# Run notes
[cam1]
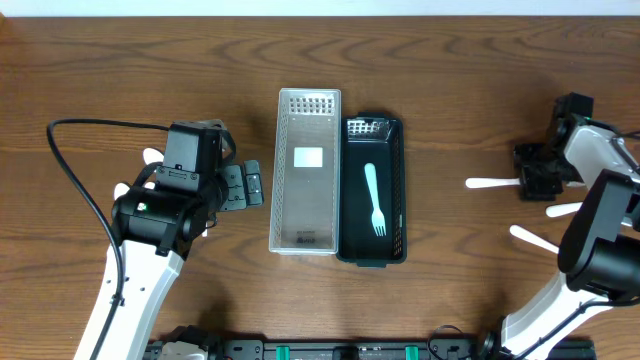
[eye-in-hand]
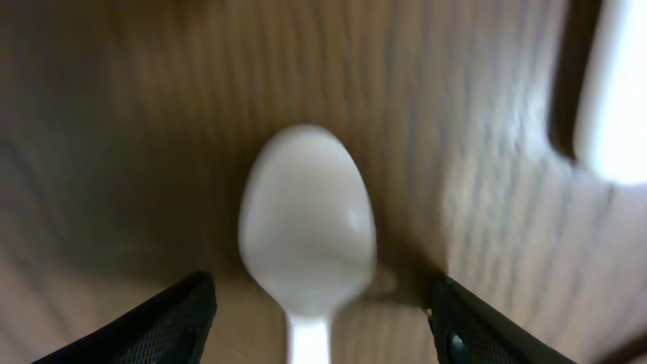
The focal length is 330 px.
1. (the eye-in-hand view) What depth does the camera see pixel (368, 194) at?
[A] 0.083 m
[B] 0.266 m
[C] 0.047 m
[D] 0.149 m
[A]
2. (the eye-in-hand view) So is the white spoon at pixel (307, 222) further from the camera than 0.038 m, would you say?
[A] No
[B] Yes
[B]
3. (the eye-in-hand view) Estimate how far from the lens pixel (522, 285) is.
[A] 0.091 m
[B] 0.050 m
[A]
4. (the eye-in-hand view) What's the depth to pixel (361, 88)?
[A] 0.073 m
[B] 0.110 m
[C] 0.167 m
[A]
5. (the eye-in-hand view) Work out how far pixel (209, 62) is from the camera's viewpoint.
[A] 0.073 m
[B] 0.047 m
[A]
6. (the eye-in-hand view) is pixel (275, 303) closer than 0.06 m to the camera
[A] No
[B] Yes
[A]
